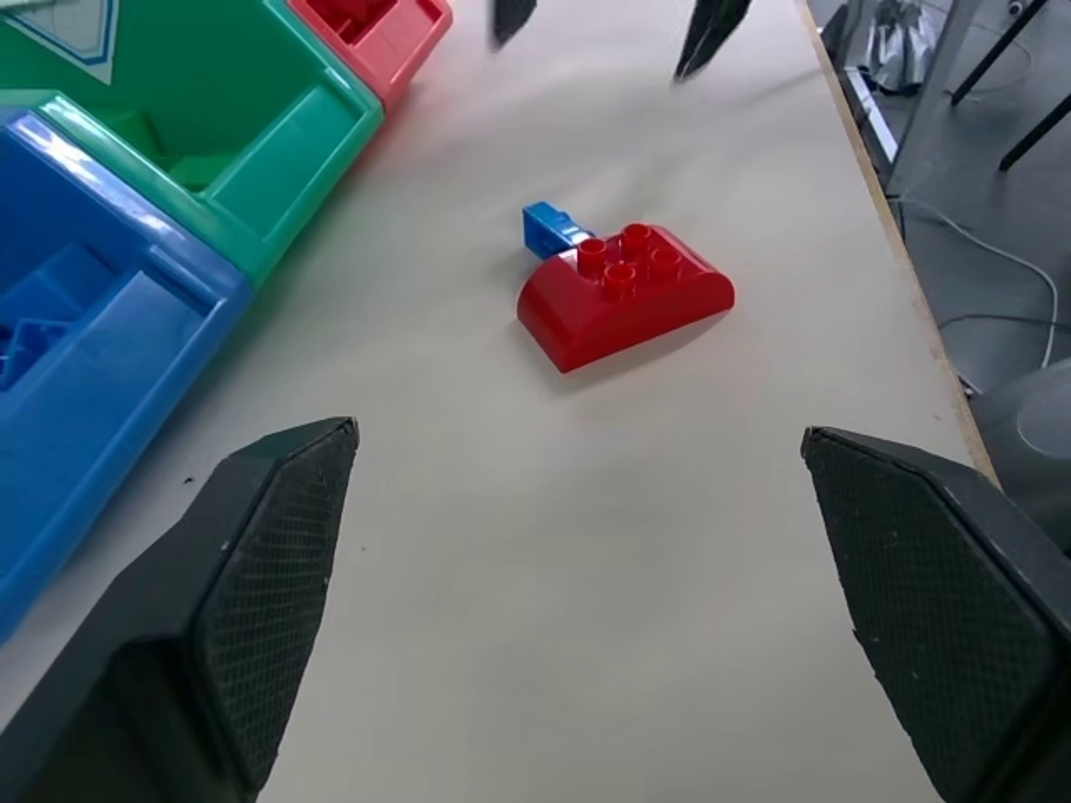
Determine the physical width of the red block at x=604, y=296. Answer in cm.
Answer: 3.5 cm, roughly.
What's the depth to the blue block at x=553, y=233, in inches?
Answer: Around 9.1 in.
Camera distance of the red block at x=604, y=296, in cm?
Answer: It's about 20.3 cm away.
